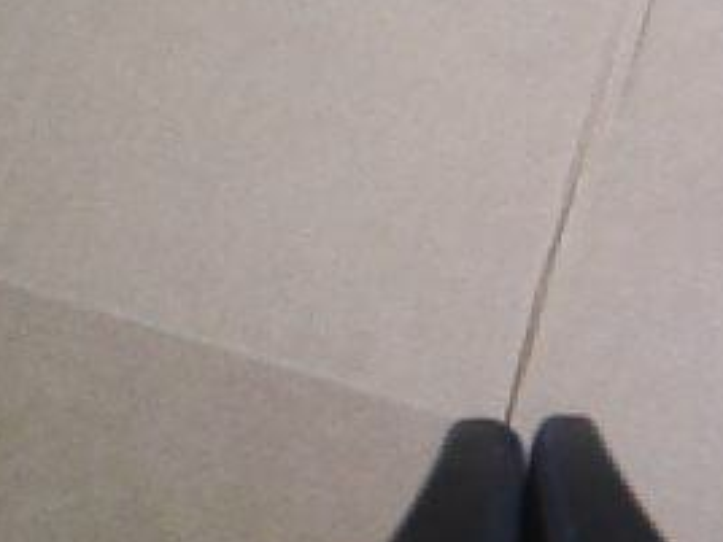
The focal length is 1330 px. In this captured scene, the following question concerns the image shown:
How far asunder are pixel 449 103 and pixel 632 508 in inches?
8.59

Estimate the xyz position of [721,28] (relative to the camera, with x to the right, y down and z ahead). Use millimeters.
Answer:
(87, -59, 313)

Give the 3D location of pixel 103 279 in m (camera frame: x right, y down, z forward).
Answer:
(-0.057, 0.001, 0.307)

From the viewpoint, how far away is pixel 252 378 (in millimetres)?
299

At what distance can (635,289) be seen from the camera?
0.298 m

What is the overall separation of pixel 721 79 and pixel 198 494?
0.499ft

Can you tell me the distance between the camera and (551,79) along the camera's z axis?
1.024 feet

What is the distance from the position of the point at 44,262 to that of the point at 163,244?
2.6 centimetres

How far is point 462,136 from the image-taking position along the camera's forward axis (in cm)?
31.0

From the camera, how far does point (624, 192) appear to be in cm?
30.4

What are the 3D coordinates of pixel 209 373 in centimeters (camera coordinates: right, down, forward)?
(-3.3, 2.2, 30.0)

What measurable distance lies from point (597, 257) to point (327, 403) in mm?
69

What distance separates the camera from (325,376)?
0.298 meters

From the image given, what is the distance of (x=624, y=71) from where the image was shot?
1.022 feet

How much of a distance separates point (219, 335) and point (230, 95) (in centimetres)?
5.7

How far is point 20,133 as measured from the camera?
12.47 inches

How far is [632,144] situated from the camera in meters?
0.307
